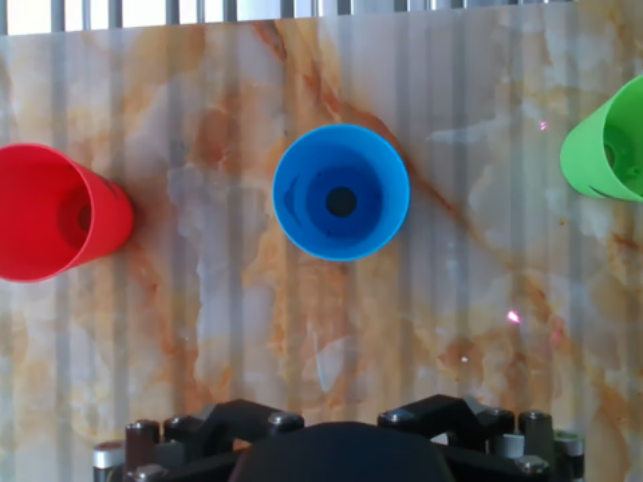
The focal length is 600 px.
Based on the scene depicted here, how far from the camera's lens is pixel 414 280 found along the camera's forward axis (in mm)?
422

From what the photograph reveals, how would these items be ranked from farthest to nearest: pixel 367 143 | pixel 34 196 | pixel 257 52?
pixel 257 52 → pixel 34 196 → pixel 367 143

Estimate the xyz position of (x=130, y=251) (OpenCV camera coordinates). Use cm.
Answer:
(-13.2, 0.7, 42.8)

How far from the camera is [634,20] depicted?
0.415 meters

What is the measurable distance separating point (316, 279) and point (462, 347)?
0.371 feet

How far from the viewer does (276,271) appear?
425 millimetres

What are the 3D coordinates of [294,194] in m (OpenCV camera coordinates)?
(-0.017, -0.030, 0.387)

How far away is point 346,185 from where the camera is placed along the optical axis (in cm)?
42.1

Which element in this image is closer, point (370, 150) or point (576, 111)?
point (370, 150)

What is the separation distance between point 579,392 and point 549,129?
186mm

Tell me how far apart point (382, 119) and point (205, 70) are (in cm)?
12.8

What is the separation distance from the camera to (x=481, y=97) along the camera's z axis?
41.9cm

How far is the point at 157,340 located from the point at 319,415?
12.4 centimetres

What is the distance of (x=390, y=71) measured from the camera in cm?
42.1

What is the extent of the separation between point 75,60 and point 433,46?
9.78 inches

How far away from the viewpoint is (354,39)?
1.385 ft

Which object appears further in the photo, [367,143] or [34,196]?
[34,196]

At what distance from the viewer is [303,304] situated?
424 mm

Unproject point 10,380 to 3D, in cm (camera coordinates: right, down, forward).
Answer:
(-21.4, 9.6, 43.2)

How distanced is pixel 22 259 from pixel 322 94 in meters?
0.217

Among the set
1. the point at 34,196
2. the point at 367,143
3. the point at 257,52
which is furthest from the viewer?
the point at 257,52

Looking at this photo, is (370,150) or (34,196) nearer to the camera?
(370,150)

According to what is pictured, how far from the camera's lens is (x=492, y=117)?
0.419 metres
